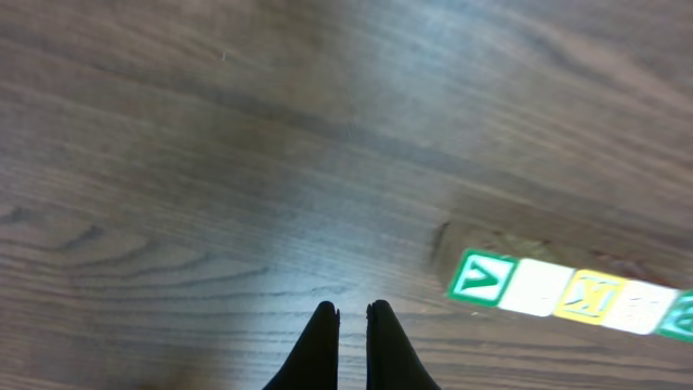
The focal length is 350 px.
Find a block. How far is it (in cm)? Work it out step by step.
Position in the image: (539, 281)
Edges: (524, 312), (548, 263)
Size in pixels = sqrt((548 - 524)**2 + (312 - 263)**2) = 55 px
Physical size ~ 2.9 cm
Distance from the camera = focal length * physical size / size in pixels = 350 * 2.9 / 55 = 18.5 cm
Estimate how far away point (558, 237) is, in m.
0.203
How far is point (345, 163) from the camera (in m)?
0.183
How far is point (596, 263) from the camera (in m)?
0.191
